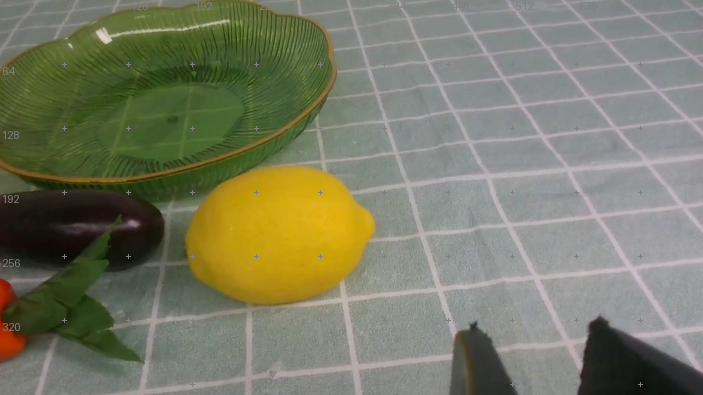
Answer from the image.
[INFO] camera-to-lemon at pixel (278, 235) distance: 24.9 cm.
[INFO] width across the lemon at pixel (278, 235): 9.0 cm.
